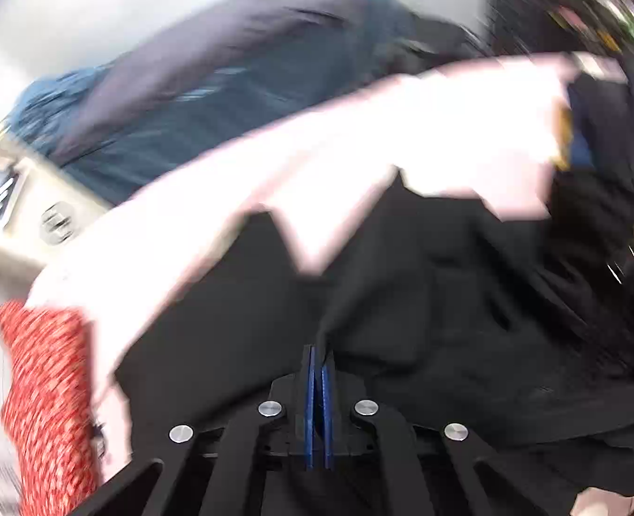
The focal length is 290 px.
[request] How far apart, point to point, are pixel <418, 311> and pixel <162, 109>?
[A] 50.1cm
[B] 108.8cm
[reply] B
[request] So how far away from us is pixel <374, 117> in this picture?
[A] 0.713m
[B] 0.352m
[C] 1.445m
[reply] B
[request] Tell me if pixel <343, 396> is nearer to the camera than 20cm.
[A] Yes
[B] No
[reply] A
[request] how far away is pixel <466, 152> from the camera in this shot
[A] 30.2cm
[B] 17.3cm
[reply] A
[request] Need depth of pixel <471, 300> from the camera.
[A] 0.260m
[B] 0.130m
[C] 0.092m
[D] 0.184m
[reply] D
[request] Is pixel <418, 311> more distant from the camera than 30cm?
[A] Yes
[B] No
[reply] B
